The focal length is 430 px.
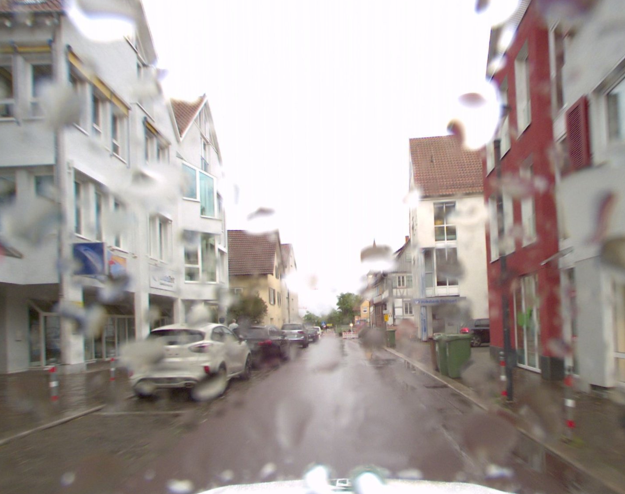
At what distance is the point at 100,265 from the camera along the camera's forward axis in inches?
551

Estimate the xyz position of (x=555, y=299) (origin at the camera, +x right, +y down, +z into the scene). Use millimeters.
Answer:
(5341, 1127, 8997)

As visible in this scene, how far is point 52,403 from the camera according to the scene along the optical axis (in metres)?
7.25

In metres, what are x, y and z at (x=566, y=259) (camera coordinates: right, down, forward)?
(5.37, 0.25, 8.75)

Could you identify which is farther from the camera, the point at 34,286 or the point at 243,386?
the point at 34,286

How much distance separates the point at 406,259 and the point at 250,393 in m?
35.5

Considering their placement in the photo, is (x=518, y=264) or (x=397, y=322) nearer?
(x=518, y=264)

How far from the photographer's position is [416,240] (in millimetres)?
30046

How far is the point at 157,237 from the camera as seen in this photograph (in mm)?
20243

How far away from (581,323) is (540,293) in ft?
6.45

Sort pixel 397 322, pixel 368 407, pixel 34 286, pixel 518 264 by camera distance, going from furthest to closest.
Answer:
pixel 397 322 → pixel 34 286 → pixel 518 264 → pixel 368 407

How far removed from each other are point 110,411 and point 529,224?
10.2 meters

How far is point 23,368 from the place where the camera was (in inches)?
594

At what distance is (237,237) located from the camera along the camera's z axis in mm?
43919

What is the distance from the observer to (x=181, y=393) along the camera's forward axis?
8151 mm

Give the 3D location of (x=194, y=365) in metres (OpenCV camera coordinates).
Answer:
(-2.28, 2.29, 8.24)

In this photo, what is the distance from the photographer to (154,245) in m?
20.0

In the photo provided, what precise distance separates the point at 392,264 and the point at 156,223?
26.8 meters

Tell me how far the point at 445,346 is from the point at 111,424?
7866mm

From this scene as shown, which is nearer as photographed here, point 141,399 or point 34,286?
point 141,399

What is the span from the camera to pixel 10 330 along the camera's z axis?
582 inches

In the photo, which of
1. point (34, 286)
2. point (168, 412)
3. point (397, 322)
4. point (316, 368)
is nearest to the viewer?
point (168, 412)

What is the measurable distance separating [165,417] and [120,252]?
1087 cm
